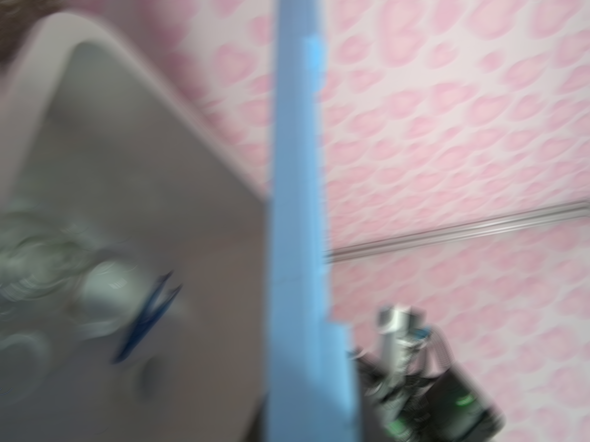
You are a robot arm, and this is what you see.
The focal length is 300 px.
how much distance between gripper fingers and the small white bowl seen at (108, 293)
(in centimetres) 31.3
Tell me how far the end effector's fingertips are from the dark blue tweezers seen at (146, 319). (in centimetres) 33.5
